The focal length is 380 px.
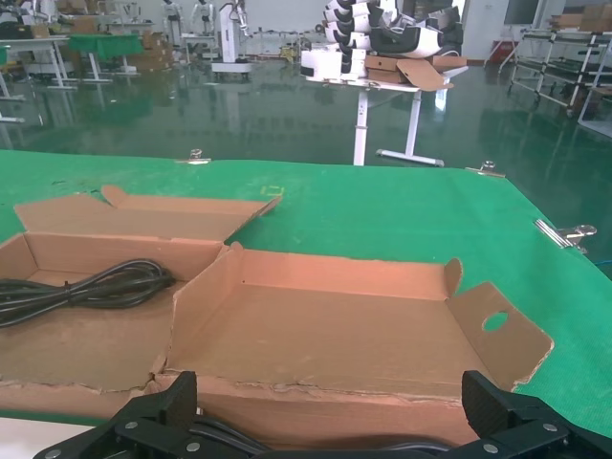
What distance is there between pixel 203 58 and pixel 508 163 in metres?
4.431

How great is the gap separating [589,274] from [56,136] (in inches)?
148.38

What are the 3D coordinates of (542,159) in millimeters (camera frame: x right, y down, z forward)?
(1715, -530, 2712)

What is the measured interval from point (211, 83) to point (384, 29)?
11.682 ft

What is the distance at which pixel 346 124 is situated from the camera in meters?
3.380

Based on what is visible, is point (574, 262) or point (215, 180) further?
point (215, 180)

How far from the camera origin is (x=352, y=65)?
1653mm

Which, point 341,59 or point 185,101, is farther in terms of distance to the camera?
point 185,101

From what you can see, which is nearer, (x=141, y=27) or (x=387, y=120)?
(x=387, y=120)

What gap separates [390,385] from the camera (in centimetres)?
25.5

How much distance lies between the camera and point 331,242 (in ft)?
1.627

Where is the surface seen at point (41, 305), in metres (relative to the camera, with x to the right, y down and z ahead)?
(-0.257, 0.071, 0.357)

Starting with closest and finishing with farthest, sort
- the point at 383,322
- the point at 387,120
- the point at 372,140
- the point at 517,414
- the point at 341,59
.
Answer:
1. the point at 517,414
2. the point at 383,322
3. the point at 341,59
4. the point at 372,140
5. the point at 387,120

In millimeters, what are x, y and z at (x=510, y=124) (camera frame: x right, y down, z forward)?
(1863, -986, 3425)

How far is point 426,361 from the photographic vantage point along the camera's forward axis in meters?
0.293

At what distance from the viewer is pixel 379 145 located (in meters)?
2.711

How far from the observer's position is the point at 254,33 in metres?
4.932

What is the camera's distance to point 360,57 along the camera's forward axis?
64.76 inches

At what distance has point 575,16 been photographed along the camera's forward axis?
3884 millimetres

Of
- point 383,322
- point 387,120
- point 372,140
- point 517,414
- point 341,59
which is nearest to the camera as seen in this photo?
point 517,414

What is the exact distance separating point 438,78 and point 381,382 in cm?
167.4

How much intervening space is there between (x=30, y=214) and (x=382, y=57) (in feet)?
4.921

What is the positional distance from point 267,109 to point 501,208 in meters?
3.505
